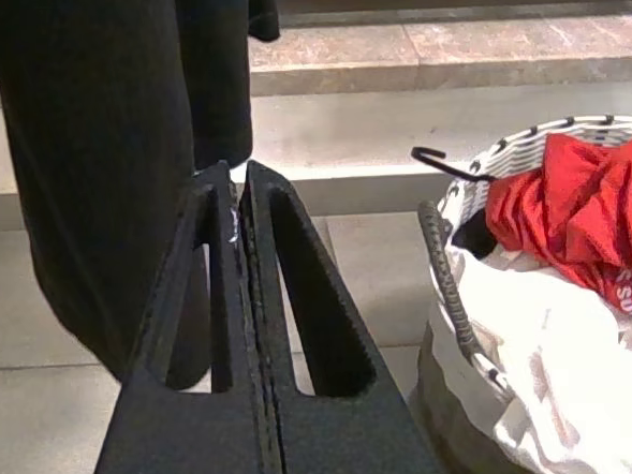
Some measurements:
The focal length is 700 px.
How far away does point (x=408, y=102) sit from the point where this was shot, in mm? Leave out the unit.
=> 1017
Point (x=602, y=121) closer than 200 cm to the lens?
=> yes
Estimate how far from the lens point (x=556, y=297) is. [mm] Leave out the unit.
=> 630
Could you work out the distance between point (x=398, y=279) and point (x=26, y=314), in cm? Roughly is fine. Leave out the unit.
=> 55
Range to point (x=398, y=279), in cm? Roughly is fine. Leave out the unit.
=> 107
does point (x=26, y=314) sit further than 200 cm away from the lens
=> no
